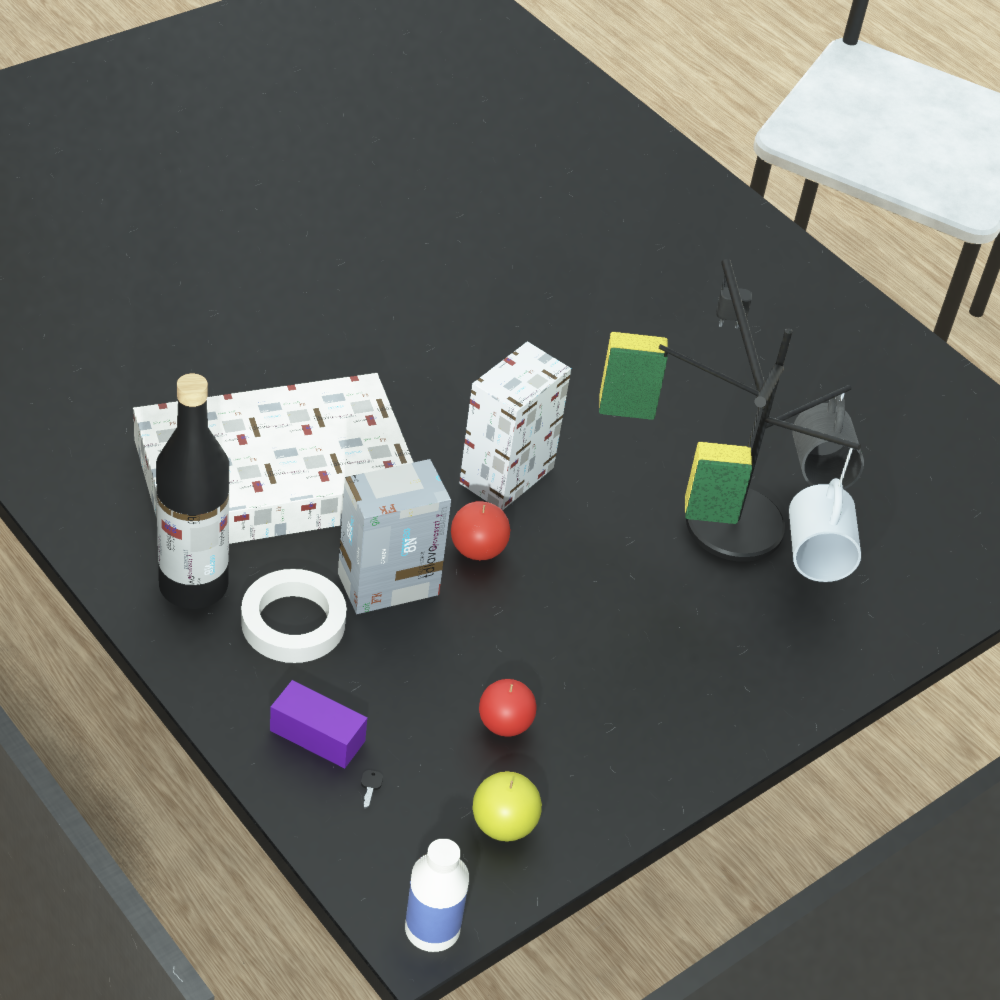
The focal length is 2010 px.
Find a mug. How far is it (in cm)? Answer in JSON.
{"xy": [824, 532], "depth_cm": 221.7}
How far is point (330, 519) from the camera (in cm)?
228.5
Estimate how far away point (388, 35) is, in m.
2.994
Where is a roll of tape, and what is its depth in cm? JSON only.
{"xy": [293, 643], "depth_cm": 214.1}
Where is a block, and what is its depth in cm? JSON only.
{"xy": [318, 724], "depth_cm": 205.0}
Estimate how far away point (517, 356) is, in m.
2.286
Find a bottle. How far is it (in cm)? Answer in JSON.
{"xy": [192, 505], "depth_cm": 207.2}
